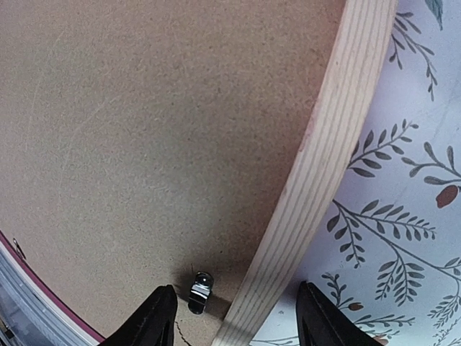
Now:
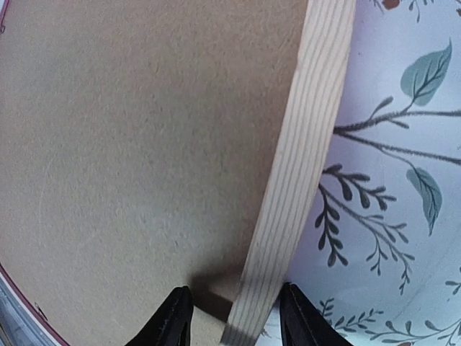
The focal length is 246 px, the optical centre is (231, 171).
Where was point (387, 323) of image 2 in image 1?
[426, 146]
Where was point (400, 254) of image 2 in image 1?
[417, 45]
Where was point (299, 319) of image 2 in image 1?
on the gripper
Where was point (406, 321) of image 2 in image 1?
[447, 146]
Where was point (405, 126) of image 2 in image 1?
out of view
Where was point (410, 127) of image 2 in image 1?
out of view
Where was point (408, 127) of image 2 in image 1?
out of view
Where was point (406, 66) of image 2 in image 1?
out of view
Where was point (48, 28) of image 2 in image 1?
out of view
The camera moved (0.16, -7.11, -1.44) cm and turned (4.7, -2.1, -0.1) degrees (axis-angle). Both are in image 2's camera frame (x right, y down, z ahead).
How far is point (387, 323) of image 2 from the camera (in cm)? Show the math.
In image 1: (426, 146)
Lens distortion: too large to triangulate
Depth by eye ≈ 8.0 cm
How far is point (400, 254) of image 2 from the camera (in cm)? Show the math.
In image 1: (417, 45)
Lens distortion: too large to triangulate
Depth by eye ≈ 7.6 cm
